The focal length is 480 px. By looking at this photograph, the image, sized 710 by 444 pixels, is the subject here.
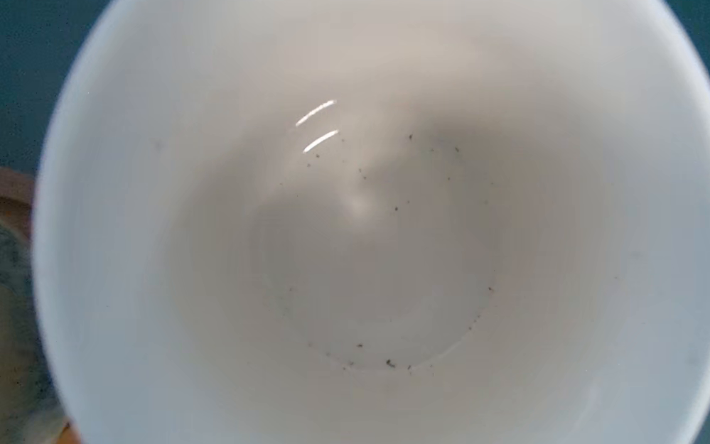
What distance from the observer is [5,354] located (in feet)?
0.43

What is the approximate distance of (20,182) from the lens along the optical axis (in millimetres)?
201

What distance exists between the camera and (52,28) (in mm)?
206

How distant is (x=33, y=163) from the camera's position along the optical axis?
20.2cm
